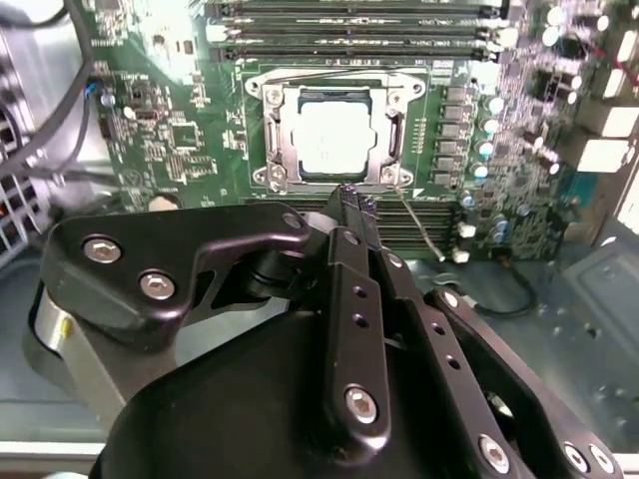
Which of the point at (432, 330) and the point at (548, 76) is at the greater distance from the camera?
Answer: The point at (548, 76).
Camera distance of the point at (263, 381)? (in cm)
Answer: 6.7cm.
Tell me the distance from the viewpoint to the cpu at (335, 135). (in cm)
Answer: 23.3cm.
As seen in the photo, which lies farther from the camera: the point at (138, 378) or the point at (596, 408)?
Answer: The point at (596, 408).
